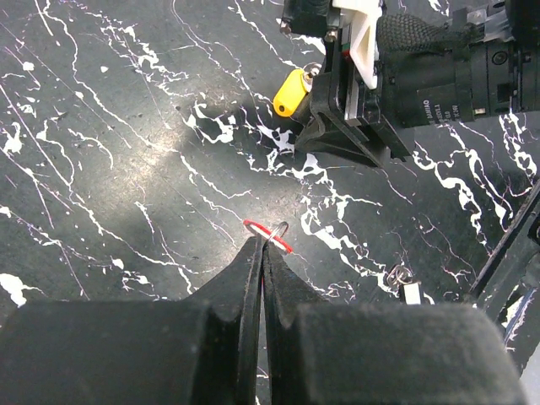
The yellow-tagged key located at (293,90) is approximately 21 millimetres in width.
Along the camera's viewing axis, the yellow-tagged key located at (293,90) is 297 millimetres out.
